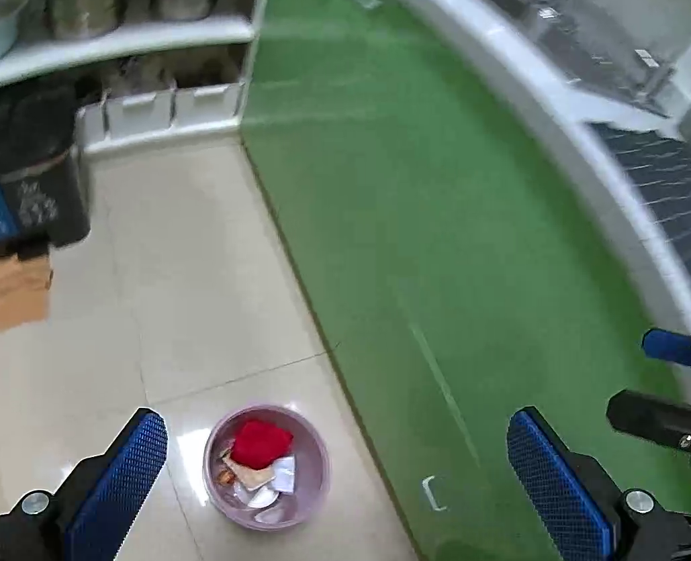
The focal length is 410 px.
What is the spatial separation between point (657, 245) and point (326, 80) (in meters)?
0.62

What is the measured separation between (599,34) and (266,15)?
0.79m

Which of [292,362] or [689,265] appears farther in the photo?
[292,362]

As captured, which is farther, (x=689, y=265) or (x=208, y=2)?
(x=208, y=2)

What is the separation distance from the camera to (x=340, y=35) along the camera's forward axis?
0.61 meters

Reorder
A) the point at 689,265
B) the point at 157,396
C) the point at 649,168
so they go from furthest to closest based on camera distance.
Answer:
the point at 157,396, the point at 649,168, the point at 689,265

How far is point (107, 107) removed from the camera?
948 mm

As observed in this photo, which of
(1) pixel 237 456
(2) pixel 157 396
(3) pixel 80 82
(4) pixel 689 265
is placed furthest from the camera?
(3) pixel 80 82

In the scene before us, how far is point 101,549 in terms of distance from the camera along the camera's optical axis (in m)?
0.06

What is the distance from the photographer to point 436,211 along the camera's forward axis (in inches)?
20.89

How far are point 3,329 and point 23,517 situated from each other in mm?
1100

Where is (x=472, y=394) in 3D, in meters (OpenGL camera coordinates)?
(0.178, -0.157, -0.543)

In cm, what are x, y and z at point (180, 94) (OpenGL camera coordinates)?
(-47.3, 54.5, -104.2)

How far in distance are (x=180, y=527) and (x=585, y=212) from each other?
91.9 cm

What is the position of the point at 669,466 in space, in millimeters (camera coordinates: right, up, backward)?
(310, -171, -271)

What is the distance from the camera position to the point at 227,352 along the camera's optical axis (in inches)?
37.80

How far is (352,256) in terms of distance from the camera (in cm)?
77.7

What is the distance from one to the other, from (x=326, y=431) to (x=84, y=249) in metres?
0.81

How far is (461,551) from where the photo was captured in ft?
2.09

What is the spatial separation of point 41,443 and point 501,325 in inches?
38.15

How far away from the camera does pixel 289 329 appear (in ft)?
3.40

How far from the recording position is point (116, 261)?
0.98 m
